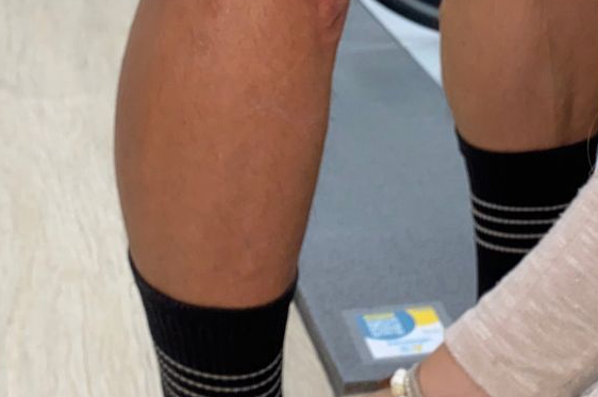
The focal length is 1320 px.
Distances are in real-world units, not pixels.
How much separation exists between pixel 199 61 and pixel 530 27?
11.8 inches

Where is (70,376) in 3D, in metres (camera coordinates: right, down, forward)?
(-0.18, 0.14, 1.10)

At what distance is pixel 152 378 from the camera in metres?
1.10

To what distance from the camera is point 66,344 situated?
114 centimetres

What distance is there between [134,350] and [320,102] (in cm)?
41

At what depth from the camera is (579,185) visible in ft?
3.50

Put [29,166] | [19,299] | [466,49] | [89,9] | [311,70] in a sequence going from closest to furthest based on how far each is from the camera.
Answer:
[311,70] → [466,49] → [19,299] → [29,166] → [89,9]

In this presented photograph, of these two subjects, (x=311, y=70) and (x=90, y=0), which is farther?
(x=90, y=0)

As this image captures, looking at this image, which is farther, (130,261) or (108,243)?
(108,243)

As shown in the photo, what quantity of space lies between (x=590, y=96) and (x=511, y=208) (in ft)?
0.35

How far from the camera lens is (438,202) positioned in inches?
53.7

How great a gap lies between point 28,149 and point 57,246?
0.76 ft

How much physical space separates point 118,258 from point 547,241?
52 centimetres

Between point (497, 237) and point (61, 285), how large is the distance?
0.41m

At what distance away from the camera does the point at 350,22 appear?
1914mm

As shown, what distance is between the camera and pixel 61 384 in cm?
109

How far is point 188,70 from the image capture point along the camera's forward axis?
0.77 meters

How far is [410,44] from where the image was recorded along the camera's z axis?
185cm

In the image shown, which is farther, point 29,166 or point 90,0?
point 90,0

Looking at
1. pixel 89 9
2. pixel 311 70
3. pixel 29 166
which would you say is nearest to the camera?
pixel 311 70

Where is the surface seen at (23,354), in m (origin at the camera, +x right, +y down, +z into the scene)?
(-0.23, 0.13, 1.13)

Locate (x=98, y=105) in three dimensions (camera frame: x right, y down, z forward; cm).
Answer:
(-24, -11, 160)

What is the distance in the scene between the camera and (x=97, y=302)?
47.1 inches
